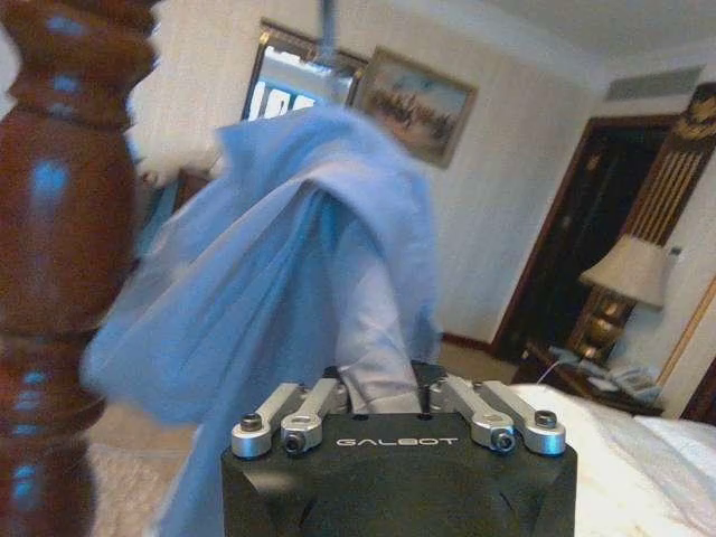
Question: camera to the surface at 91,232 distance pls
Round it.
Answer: 25 centimeters

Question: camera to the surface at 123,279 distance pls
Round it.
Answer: 27 centimeters

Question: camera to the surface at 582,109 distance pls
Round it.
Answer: 344 centimeters

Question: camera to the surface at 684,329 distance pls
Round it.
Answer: 228 centimeters

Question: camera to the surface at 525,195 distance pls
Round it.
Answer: 358 centimeters

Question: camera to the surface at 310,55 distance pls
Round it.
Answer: 295 centimeters

